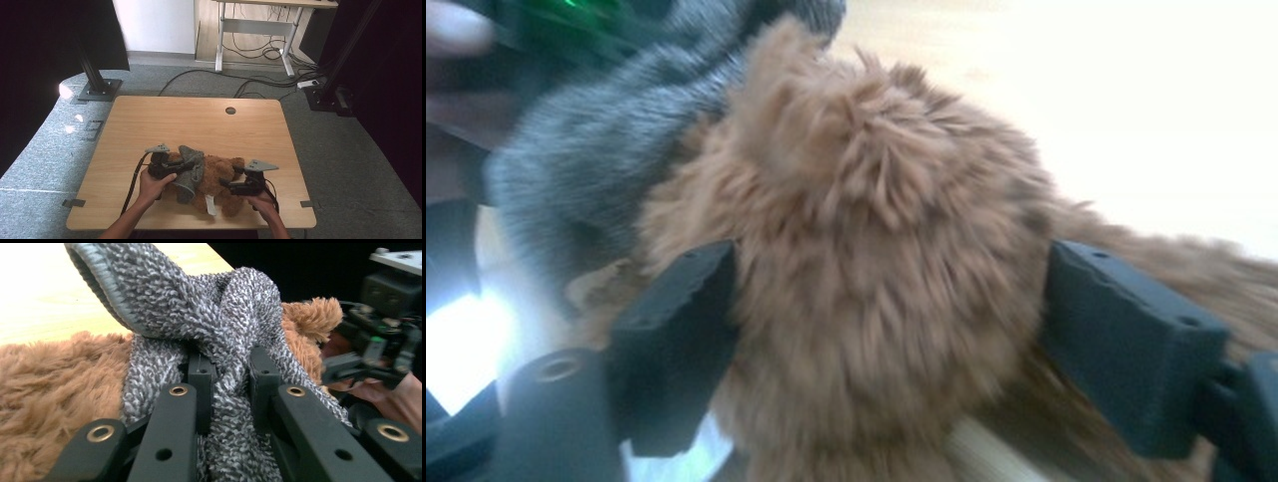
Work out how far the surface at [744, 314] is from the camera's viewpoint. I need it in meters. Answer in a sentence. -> The surface at [744, 314] appears at a camera distance of 0.09 m.
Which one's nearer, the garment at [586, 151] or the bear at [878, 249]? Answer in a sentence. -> Of the garment at [586, 151] and the bear at [878, 249], nearest the camera position is the bear.
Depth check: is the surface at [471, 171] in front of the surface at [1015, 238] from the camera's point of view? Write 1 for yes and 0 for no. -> 0
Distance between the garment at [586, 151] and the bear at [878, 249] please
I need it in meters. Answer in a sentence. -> Going straight from the garment at [586, 151] to the bear at [878, 249] covers 0.13 m.
